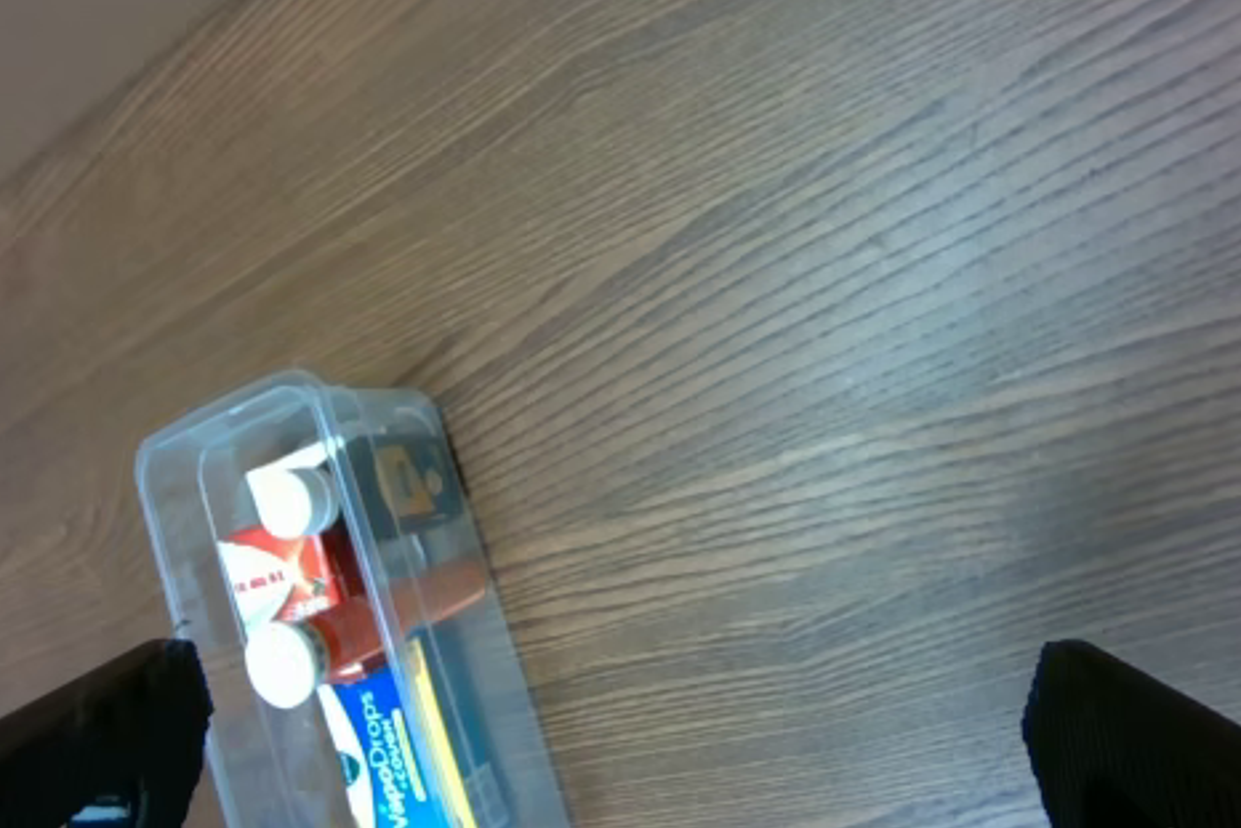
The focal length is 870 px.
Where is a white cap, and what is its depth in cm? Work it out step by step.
Location: (283, 656)
Opposite edges: (284, 624), (284, 706)
Size in the image = 706 - 624 = 82 px
True size ≈ 4.3 cm
Distance from the camera = focal length × true size / size in the image = 870 × 4.3 / 82 = 45.6 cm
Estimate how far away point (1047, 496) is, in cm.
35.2
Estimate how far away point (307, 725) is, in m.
0.516
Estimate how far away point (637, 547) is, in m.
0.432
